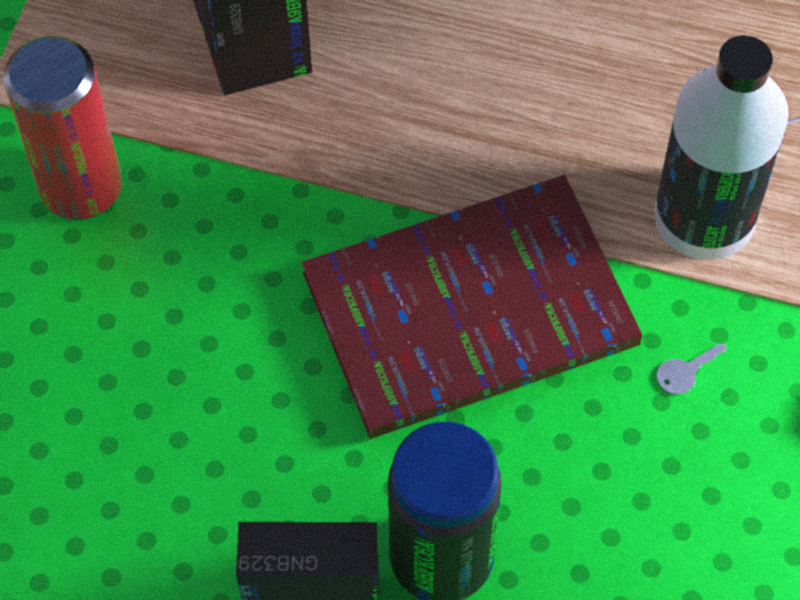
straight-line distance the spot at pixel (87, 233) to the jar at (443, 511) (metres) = 0.4
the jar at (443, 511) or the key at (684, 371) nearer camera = jar
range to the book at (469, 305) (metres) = 1.2
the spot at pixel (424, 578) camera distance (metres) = 1.1
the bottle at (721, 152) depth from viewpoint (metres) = 1.2
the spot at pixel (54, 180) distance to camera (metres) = 1.2
